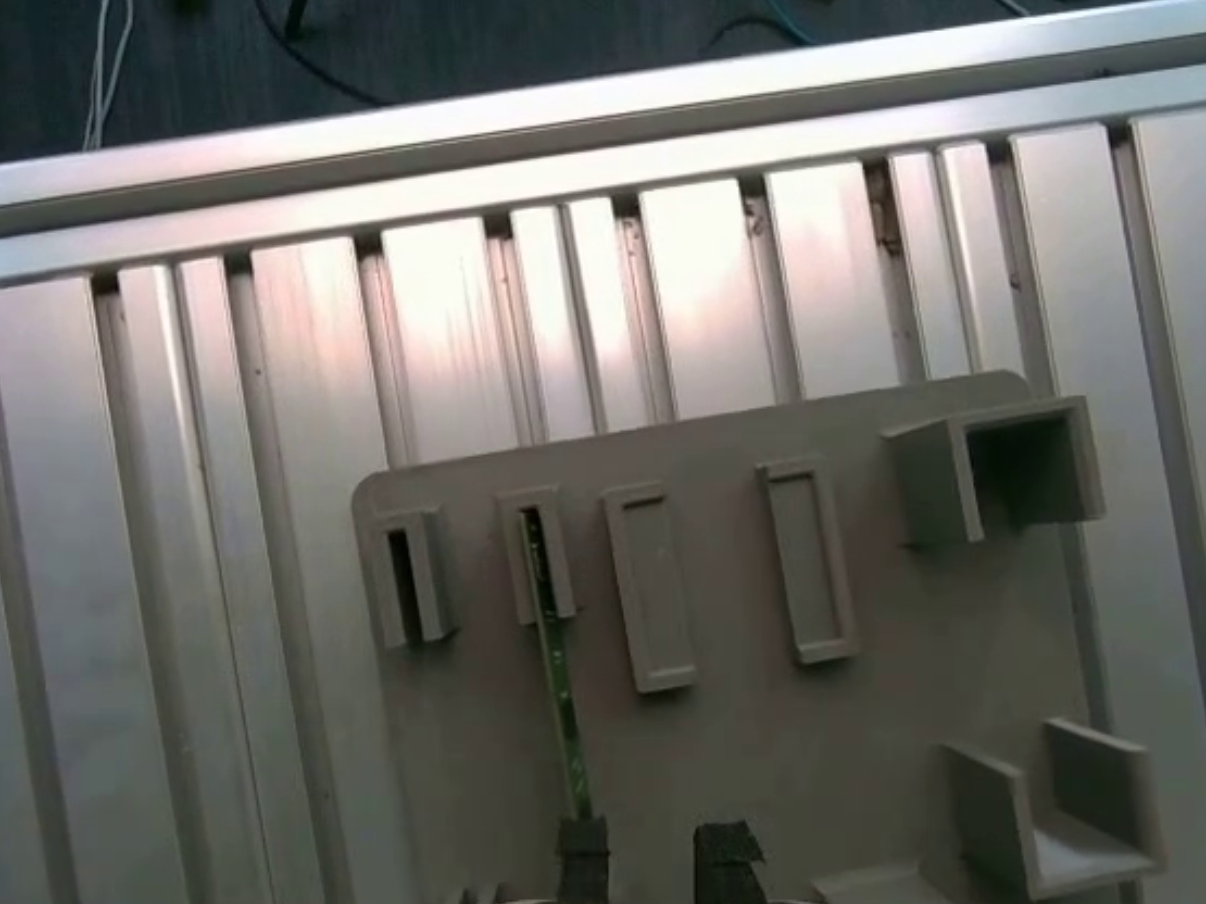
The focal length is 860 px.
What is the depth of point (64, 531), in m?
0.256
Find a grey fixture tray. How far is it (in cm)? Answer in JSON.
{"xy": [811, 594], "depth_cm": 24.7}
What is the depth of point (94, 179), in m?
0.257
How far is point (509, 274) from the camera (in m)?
0.268
